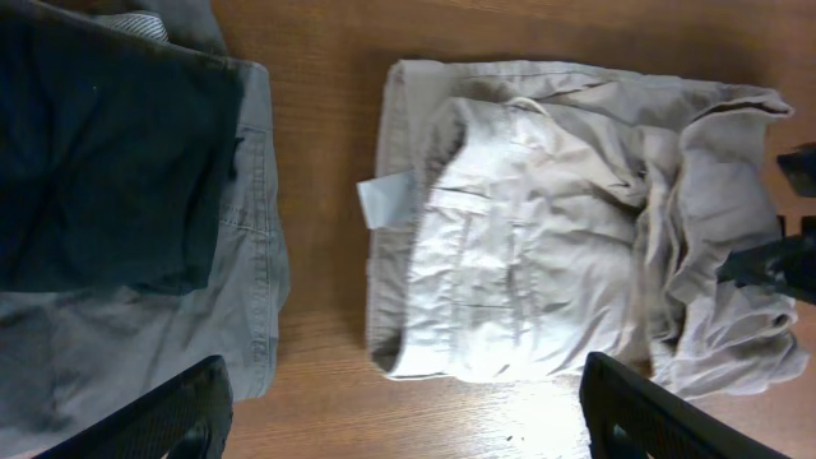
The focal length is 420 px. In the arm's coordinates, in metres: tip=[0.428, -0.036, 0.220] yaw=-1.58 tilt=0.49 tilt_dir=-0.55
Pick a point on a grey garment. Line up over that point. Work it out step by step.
Grey garment: at (97, 343)
Where the gripper would land: (328, 262)
Offset right in the picture ~ -0.132 m
Offset up in the picture ~ -0.035 m
Picture right, in the arm's axes = (cos(yaw), sin(yaw)) = (cos(-1.58), sin(-1.58)) = (-0.009, -1.000)
Picture up, in the arm's axes = (-sin(yaw), cos(yaw)) = (1.000, -0.009)
Move = offset right * picture right + offset up * picture up = -0.132 * (-0.009, -1.000) + (-0.035) * (1.000, -0.009) = (-0.034, 0.132) m
New position = tip + move = (0.428, -0.036) + (-0.034, 0.132) = (0.394, 0.096) m
Length of the move = sqrt((-0.034)**2 + 0.132**2) = 0.136 m
Already lined up (within 0.02 m)? 0.136 >= 0.02, so no
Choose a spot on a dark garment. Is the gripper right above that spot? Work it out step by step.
Dark garment: at (120, 110)
Where the gripper would land: (328, 262)
Offset right in the picture ~ -0.110 m
Offset up in the picture ~ 0.089 m
Picture right, in the arm's axes = (cos(yaw), sin(yaw)) = (cos(-1.58), sin(-1.58)) = (-0.009, -1.000)
Picture up, in the arm's axes = (-sin(yaw), cos(yaw)) = (1.000, -0.009)
Move = offset right * picture right + offset up * picture up = -0.110 * (-0.009, -1.000) + 0.089 * (1.000, -0.009) = (0.090, 0.109) m
New position = tip + move = (0.428, -0.036) + (0.090, 0.109) = (0.518, 0.073) m
Length of the move = sqrt(0.090**2 + 0.109**2) = 0.141 m
Lined up (within 0.02 m)? 0.141 >= 0.02, so no
